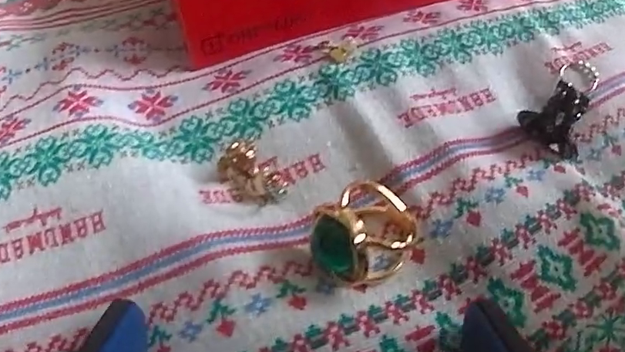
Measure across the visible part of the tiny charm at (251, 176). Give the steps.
Real size ≈ 2.3 cm
Edges: (226, 148), (273, 201)
Size in pixels = √((273 − 226)² + (201 − 148)²) = 71 px
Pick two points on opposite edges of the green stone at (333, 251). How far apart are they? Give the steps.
Real size ≈ 1.8 cm
Edges: (318, 215), (345, 280)
Size in pixels = √((345 − 318)² + (280 − 215)²) = 70 px
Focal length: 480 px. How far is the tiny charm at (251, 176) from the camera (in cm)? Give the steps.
Distance from the camera = focal length × real size ÷ size in pixels = 480 × 2.3 ÷ 71 = 15.5 cm
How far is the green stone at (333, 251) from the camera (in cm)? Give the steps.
Distance from the camera = focal length × real size ÷ size in pixels = 480 × 1.8 ÷ 70 = 12.3 cm
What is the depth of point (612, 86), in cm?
15.9
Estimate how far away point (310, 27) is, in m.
0.184
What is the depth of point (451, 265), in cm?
12.5
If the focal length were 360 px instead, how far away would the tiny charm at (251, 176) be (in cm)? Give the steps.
Distance from the camera = focal length × real size ÷ size in pixels = 360 × 2.3 ÷ 71 = 11.7 cm
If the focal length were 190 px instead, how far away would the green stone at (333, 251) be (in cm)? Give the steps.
Distance from the camera = focal length × real size ÷ size in pixels = 190 × 1.8 ÷ 70 = 4.9 cm
